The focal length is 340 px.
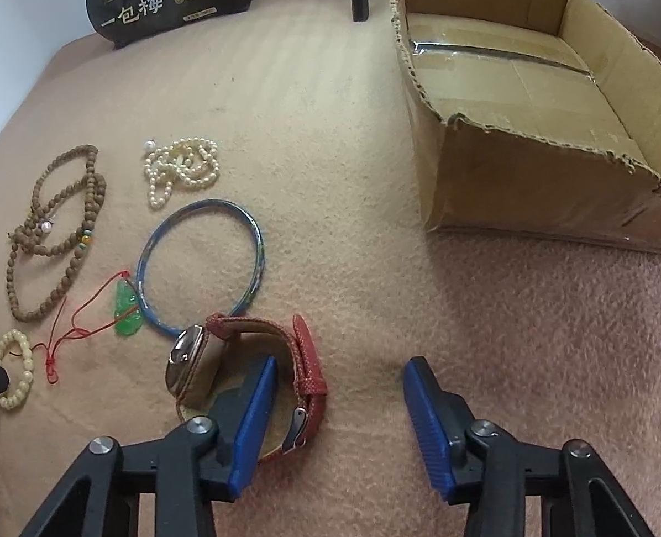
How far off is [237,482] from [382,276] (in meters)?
0.096

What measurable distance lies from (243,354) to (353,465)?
61 mm

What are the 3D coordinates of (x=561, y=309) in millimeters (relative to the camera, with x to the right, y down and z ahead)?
(97, 17, 119)

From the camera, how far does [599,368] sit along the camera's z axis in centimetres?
10.5

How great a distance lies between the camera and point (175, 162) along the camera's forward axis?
187 mm

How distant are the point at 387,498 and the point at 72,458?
0.156m

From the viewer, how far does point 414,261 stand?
13.8 centimetres

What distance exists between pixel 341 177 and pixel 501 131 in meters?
0.096

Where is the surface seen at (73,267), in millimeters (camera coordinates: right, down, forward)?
(-155, -1, 162)

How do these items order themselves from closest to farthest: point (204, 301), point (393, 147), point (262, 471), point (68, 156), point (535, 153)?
point (535, 153), point (262, 471), point (204, 301), point (393, 147), point (68, 156)

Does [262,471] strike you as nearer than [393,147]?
Yes

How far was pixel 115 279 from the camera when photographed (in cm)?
15.7

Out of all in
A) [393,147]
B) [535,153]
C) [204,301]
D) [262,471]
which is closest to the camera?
[535,153]

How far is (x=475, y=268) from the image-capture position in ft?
0.436

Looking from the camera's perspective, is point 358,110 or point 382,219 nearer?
point 382,219

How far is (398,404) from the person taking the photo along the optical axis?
115 millimetres

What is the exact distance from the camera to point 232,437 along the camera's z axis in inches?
2.94

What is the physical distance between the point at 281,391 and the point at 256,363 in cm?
2.0

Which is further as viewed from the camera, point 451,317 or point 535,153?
point 451,317

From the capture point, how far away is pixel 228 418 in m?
0.082

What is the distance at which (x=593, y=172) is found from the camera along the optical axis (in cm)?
7.7

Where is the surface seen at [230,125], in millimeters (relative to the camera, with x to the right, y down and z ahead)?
(-64, -91, 196)

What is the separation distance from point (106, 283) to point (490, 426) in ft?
0.590
